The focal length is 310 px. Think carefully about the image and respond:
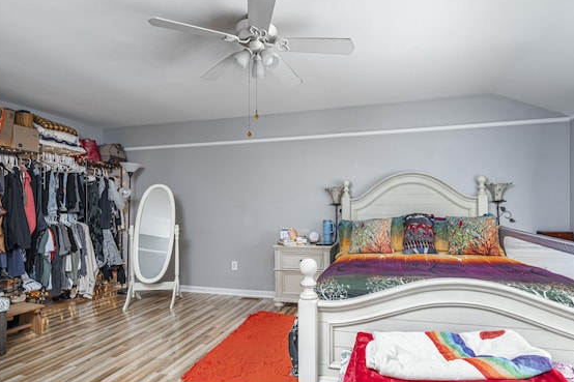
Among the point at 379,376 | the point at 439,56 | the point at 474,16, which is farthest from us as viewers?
the point at 439,56

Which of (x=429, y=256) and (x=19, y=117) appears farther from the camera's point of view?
(x=19, y=117)

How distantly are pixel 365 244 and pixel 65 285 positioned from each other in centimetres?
361

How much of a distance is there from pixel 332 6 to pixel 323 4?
6 centimetres

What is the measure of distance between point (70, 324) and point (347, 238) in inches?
117

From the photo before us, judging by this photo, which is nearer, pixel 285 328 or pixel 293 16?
pixel 293 16

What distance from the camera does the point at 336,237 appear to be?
12.8 ft

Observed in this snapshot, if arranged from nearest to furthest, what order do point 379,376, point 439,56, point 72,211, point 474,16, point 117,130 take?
point 379,376, point 474,16, point 439,56, point 72,211, point 117,130

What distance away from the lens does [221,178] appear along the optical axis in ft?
15.0

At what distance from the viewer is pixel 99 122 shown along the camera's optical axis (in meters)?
4.82

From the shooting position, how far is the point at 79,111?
4283 millimetres

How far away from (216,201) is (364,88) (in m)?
2.53

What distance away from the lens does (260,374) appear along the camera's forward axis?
7.26 feet

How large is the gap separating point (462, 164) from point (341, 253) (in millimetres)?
1805

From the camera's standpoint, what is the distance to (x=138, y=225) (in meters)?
4.10

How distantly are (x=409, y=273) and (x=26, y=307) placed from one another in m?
3.44

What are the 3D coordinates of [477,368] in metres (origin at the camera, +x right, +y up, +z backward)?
(0.70, -0.65, -1.12)

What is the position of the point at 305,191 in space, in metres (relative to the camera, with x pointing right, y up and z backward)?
(0.25, 0.00, -4.18)

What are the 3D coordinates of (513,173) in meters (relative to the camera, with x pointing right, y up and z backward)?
(2.55, 0.20, -3.45)

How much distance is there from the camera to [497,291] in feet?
5.12

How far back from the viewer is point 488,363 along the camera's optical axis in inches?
44.8

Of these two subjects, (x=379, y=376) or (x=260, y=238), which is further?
(x=260, y=238)

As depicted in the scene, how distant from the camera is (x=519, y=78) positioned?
2.95 m
